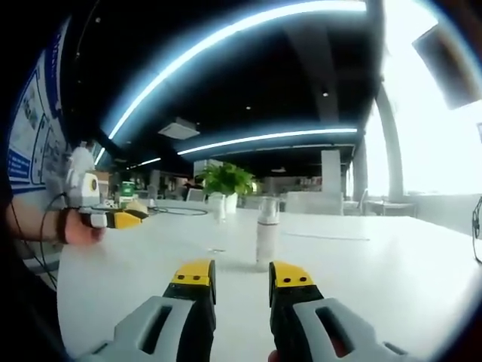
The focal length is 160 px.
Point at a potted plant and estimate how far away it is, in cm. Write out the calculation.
Location: (227, 179)
Endpoints: (206, 167), (239, 194)
Size in the image = √((239 - 206)² + (194 - 167)²) = 43 px
Actual size ≈ 26.8 cm
Distance = focal length × actual size / size in the image = 160 × 26.8 / 43 = 99.7 cm
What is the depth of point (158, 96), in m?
2.51
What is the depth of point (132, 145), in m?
4.45
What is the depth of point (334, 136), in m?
3.86
